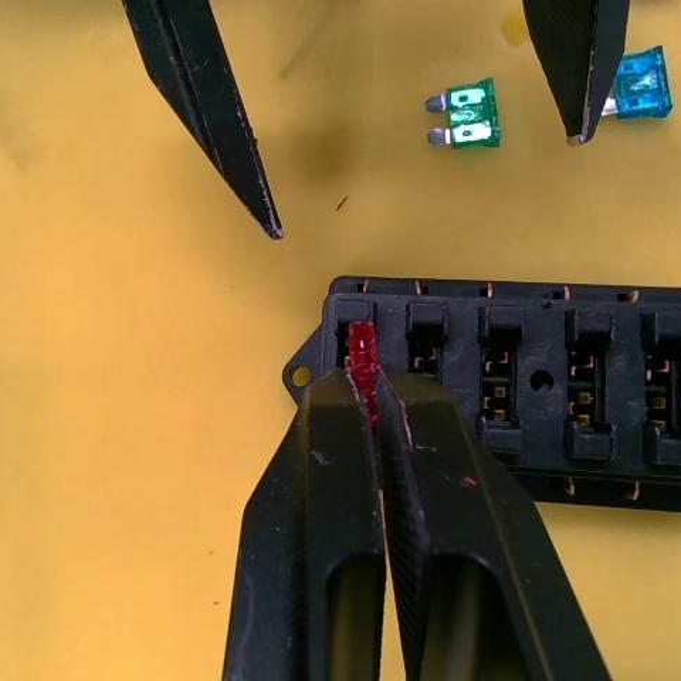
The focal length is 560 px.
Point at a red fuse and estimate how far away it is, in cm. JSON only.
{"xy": [361, 372], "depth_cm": 10.2}
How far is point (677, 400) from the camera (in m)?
0.114
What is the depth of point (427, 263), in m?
0.147
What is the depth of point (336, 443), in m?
0.070
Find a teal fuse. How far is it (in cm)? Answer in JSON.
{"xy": [641, 84], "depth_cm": 14.3}
